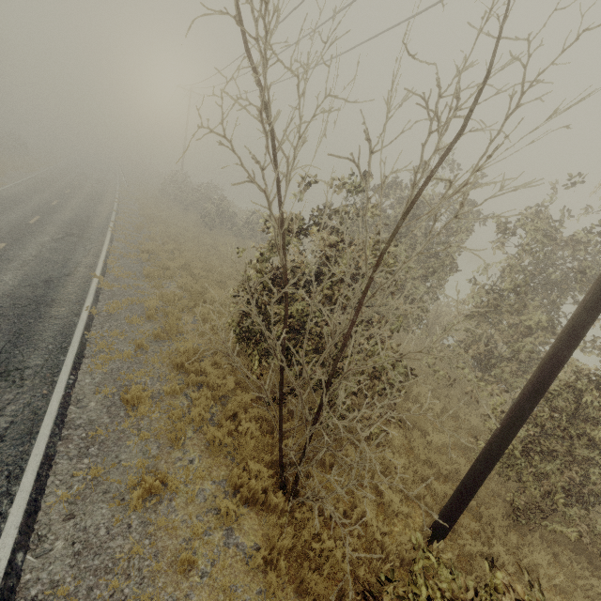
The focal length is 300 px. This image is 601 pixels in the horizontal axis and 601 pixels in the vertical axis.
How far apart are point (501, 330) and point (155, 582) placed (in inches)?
371

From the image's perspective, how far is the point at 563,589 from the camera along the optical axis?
219 inches

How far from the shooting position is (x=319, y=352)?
25.2 ft

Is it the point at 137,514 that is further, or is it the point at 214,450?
the point at 214,450

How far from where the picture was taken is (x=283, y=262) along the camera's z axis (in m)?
4.90

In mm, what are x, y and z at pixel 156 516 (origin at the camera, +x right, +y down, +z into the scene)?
(-2440, 3648, 5086)

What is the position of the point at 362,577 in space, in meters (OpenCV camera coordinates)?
(1.00, 4.49, 4.88)

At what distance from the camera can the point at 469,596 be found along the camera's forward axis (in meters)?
3.13

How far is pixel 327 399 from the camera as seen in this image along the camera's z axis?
471 cm

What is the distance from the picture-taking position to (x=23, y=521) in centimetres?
450

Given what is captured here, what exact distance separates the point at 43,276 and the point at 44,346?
496cm

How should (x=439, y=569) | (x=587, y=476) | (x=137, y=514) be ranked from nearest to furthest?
(x=439, y=569), (x=137, y=514), (x=587, y=476)

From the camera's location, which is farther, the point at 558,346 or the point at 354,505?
the point at 354,505

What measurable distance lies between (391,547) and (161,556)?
150 inches

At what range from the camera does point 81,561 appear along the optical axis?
4344 mm

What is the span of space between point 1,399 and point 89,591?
172 inches

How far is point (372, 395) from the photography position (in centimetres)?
725

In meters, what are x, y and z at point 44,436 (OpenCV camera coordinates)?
(-4.90, 2.60, 5.76)

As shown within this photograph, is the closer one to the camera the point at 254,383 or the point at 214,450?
the point at 214,450

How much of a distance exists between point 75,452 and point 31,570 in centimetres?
192

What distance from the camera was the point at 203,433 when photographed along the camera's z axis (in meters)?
6.82

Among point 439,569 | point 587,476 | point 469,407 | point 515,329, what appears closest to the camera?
point 439,569
